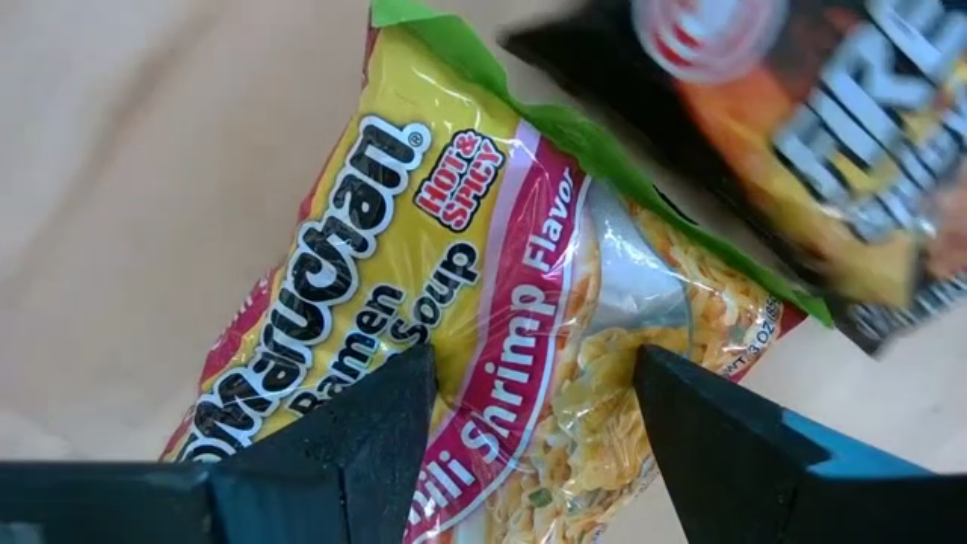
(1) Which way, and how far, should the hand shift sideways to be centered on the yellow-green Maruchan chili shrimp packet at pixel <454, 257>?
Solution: left 1.7 cm
